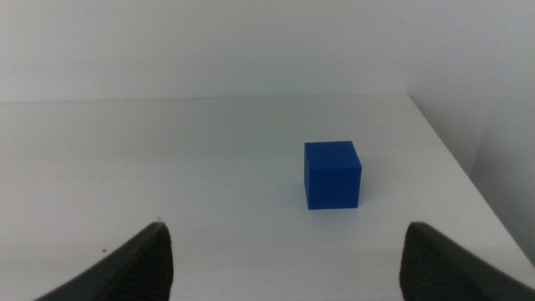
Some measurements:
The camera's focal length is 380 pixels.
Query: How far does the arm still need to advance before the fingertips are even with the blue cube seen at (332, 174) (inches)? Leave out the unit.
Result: 9.1
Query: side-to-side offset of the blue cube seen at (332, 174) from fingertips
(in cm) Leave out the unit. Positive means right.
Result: 5.6
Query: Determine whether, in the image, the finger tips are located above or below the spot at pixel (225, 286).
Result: above
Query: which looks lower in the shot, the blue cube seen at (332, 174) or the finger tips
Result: the finger tips
